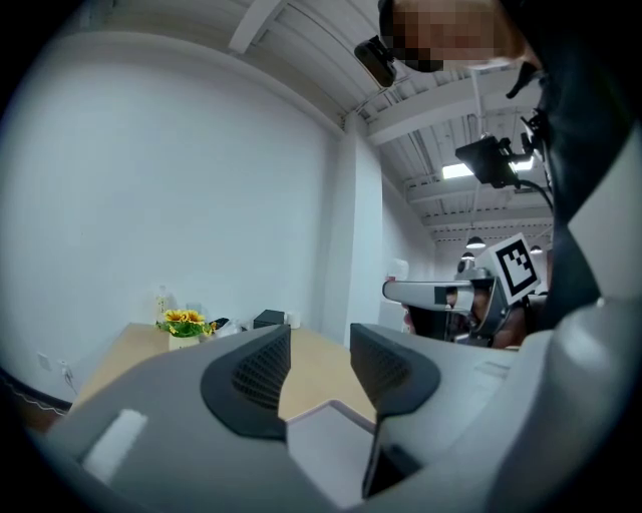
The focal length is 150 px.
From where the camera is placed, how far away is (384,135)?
142.7cm

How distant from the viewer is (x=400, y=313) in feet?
4.845

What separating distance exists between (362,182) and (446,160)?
188.1 cm

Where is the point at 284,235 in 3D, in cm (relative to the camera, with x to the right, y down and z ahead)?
(-26.5, -12.4, 105.5)

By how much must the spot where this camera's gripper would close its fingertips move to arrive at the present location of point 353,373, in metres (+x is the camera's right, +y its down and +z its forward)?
(0.115, 0.409, 0.374)

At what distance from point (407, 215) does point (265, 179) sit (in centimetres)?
286.6

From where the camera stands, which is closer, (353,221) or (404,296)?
(404,296)

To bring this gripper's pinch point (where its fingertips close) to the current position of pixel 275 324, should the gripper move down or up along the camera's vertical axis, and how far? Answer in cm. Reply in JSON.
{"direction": "down", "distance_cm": 31.9}

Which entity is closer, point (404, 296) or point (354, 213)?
point (404, 296)

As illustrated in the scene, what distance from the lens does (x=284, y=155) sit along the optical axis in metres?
1.041

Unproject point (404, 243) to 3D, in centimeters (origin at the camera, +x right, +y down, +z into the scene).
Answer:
(155.7, -17.5, 261.9)

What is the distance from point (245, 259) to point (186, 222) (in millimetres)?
393

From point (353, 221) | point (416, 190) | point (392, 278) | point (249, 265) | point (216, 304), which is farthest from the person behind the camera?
point (416, 190)

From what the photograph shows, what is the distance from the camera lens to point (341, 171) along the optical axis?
4.659 ft

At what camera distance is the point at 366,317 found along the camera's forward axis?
133.7cm

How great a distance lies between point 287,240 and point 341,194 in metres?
0.711

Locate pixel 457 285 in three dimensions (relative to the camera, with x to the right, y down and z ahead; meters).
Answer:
(0.147, 0.034, 0.129)

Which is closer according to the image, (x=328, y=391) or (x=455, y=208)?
(x=328, y=391)

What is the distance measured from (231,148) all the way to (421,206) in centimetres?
402.9

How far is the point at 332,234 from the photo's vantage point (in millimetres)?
1380

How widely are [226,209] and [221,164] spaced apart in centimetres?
29.0

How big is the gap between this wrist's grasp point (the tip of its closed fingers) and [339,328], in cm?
121.0

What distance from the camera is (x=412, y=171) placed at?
2277 millimetres

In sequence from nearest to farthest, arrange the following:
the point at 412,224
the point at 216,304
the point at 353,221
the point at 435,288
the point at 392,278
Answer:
1. the point at 435,288
2. the point at 216,304
3. the point at 353,221
4. the point at 392,278
5. the point at 412,224

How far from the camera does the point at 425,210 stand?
3.439 meters

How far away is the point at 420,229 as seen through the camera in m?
3.442

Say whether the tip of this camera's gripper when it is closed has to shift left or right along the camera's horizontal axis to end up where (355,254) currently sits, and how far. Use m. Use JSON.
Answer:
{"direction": "right", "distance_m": 0.273}
